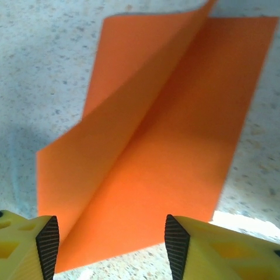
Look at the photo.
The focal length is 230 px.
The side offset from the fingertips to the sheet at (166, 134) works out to 3.0 cm to the right.
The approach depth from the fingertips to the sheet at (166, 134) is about 4.6 cm.
